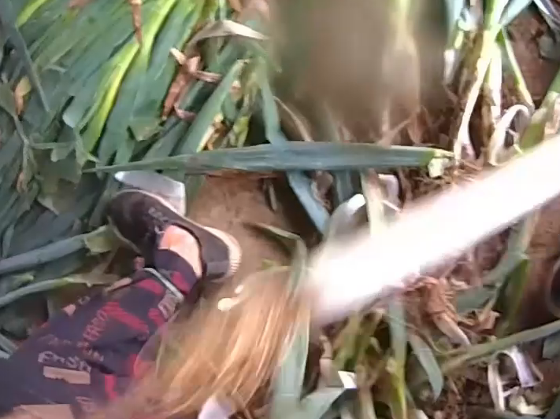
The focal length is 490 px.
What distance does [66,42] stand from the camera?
731mm

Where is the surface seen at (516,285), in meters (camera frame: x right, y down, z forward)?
(0.359, 0.118, 0.670)

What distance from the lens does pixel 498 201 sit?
244 millimetres

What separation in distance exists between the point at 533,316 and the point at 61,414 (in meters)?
0.65

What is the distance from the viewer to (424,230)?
0.25 meters

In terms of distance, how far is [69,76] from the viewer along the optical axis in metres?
0.75

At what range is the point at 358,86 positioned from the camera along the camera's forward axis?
29.61 inches

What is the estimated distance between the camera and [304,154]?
0.76 metres

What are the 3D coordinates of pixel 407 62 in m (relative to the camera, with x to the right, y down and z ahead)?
(0.202, -0.231, 0.723)

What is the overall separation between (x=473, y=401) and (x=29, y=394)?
0.61 metres

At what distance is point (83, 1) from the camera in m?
0.72

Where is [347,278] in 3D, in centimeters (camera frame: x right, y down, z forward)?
(3.5, 3.6, 24.8)

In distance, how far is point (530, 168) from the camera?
0.803ft

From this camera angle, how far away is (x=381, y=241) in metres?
0.25
